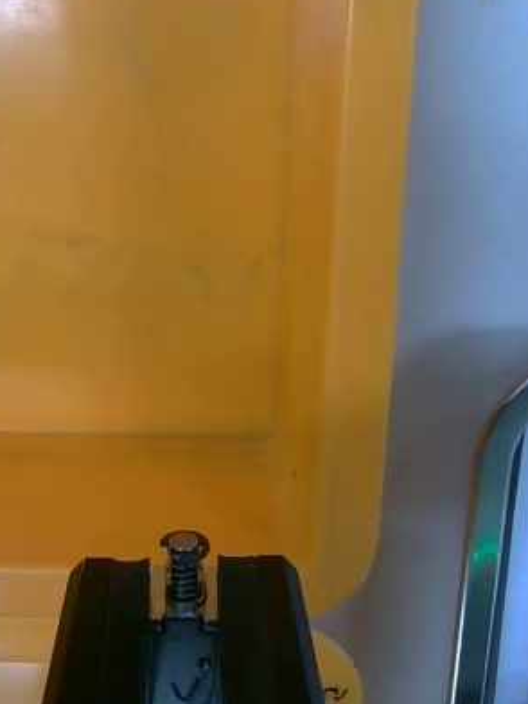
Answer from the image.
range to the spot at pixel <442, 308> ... 24.3 cm
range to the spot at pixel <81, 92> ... 20.6 cm
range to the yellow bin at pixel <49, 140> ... 21.1 cm
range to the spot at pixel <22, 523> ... 20.6 cm
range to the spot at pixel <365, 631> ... 29.0 cm
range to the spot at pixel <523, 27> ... 21.1 cm
